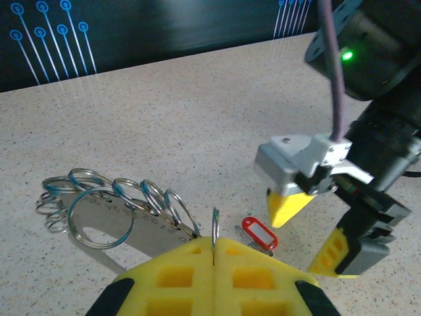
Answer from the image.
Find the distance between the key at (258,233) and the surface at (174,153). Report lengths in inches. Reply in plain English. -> The vector from the key at (258,233) to the surface at (174,153) has a length of 6.7in.
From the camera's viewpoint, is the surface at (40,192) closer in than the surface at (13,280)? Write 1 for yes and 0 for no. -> 0
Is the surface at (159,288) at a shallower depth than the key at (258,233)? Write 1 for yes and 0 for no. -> 1
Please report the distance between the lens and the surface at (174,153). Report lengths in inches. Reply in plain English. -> The estimated depth of the surface at (174,153) from the camera is 15.2in.
